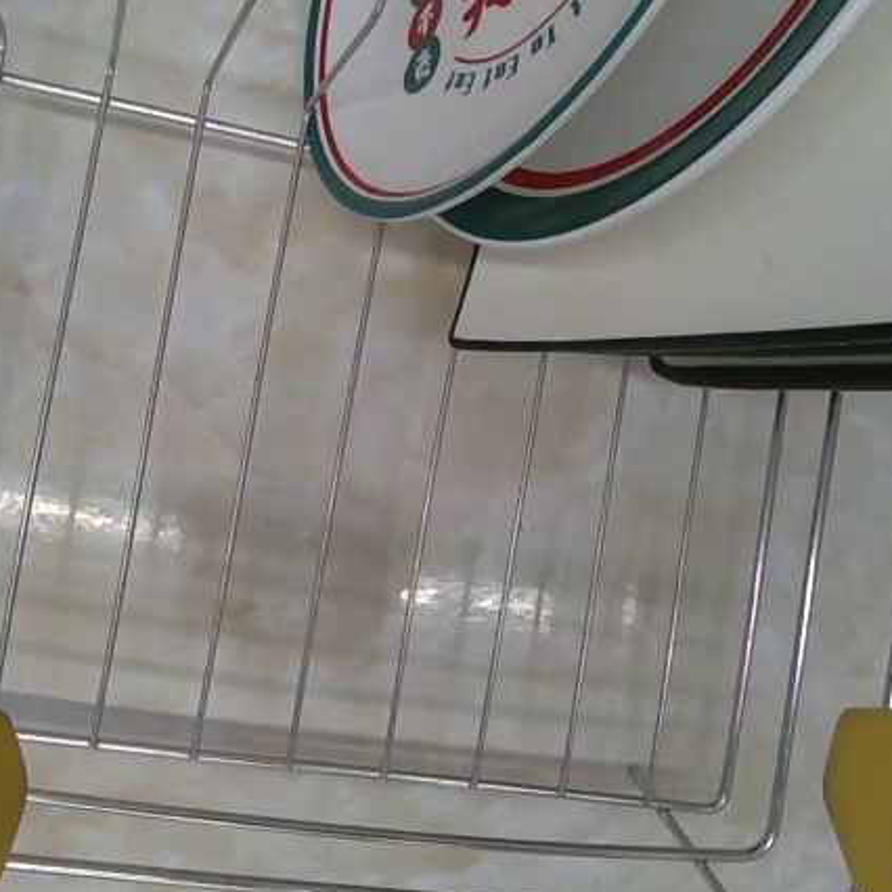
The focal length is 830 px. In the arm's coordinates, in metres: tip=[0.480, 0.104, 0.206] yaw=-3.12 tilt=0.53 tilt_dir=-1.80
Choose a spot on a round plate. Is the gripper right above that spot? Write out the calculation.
Round plate: pixel (501, 24)
Spot straight below the gripper: (339, 576)
Offset right in the picture ≈ 0.034 m
Offset up in the picture ≈ 0.145 m
Picture right, in the arm's axes = (cos(yaw), sin(yaw)) = (cos(-3.12), sin(-3.12)) = (-1.000, -0.022)
Picture up, in the arm's axes = (-sin(yaw), cos(yaw)) = (0.022, -1.000)
Move = offset right × picture right + offset up × picture up = 0.034 × (-1.000, -0.022) + 0.145 × (0.022, -1.000) = (-0.031, -0.146) m
Target = tip + move = (0.480, 0.104) + (-0.031, -0.146) = (0.449, -0.042) m
Length of the move = √((-0.031)² + (-0.146)²) = 0.149 m
Lined up (within 0.02 m)? 0.149 ≥ 0.02, so no
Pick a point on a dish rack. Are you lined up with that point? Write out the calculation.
Dish rack: pixel (516, 765)
Spot straight below the gripper: (339, 576)
Offset right in the picture ≈ 0.063 m
Offset up in the picture ≈ -0.068 m
Picture right, in the arm's axes = (cos(yaw), sin(yaw)) = (cos(-3.12), sin(-3.12)) = (-1.000, -0.022)
Picture up, in the arm's axes = (-sin(yaw), cos(yaw)) = (0.022, -1.000)
Move = offset right × picture right + offset up × picture up = 0.063 × (-1.000, -0.022) + (-0.068) × (0.022, -1.000) = (-0.064, 0.067) m
Target = tip + move = (0.480, 0.104) + (-0.064, 0.067) = (0.416, 0.171) m
Length of the move = √((-0.064)² + 0.067²) = 0.093 m
Lined up (within 0.02 m)? 0.093 ≥ 0.02, so no
